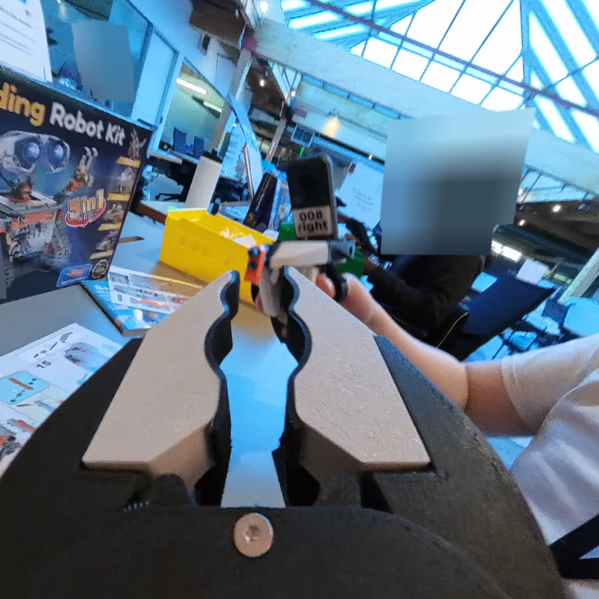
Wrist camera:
From the viewpoint of this photo, the surface at (357, 262) is 100.5 cm away.
The surface at (451, 474) has a depth from the camera of 6.5 cm.
The surface at (165, 385) lies at a distance from the surface at (380, 399) of about 5.0 cm.
Out of the surface at (59, 311) and the surface at (165, 385), closest to the camera is the surface at (165, 385).
The z-distance from the camera to the surface at (465, 521) is 5.8 cm.
The surface at (380, 399) has a depth from the camera of 7.8 cm.
